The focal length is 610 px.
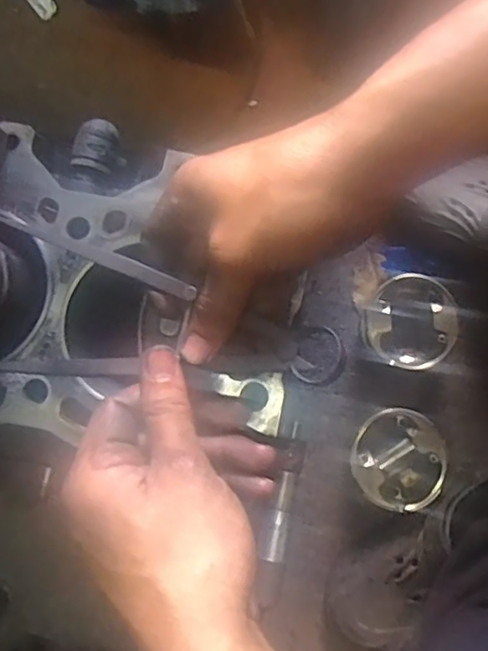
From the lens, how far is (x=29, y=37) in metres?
0.725

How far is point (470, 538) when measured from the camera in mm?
501

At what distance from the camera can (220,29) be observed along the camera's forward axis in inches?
27.70

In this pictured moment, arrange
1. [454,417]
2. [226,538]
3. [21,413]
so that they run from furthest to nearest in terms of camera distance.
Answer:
[454,417]
[21,413]
[226,538]

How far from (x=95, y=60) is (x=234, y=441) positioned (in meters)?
0.583

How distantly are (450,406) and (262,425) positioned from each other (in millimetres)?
376

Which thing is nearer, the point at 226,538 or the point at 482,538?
the point at 226,538

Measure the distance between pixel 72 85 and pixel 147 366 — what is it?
21.78 inches

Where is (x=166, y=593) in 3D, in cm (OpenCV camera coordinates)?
(-2.6, 9.6, 23.9)

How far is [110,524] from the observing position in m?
0.251

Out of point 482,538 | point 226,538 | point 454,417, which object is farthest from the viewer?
point 454,417

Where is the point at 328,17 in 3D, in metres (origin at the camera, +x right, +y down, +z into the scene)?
(0.102, -0.369, 0.688)

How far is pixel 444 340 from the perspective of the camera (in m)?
0.578

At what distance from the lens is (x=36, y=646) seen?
666 mm

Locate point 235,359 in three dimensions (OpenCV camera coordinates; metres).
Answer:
(-0.002, 0.015, 0.300)

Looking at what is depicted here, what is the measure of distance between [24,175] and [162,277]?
120mm

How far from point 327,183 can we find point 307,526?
1.562 feet

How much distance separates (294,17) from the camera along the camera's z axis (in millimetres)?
692

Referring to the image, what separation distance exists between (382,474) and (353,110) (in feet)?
1.333

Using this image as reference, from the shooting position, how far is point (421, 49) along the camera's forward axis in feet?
0.790

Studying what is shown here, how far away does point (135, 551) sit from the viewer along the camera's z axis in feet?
0.800

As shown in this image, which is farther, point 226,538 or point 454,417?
point 454,417

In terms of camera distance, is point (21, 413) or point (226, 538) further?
point (21, 413)
